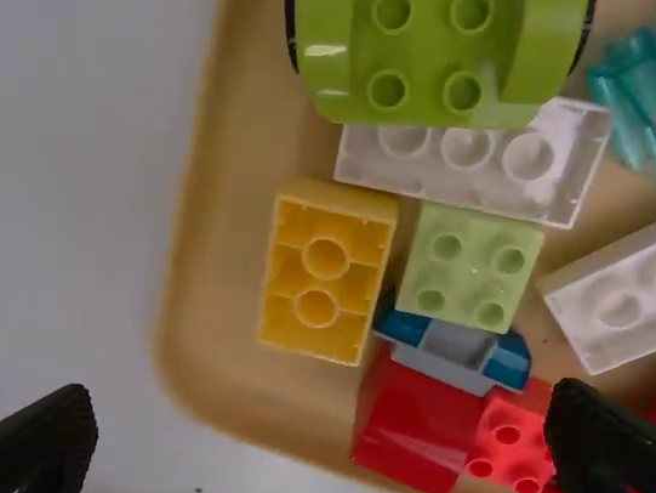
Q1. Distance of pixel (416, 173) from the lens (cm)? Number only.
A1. 13.6

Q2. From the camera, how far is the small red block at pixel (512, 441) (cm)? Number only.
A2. 15.7

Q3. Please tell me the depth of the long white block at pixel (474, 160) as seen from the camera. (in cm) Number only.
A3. 13.1

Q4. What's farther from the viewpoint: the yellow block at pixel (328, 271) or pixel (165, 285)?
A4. pixel (165, 285)

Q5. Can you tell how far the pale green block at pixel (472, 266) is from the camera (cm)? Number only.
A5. 13.7

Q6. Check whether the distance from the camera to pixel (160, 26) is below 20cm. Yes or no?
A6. yes

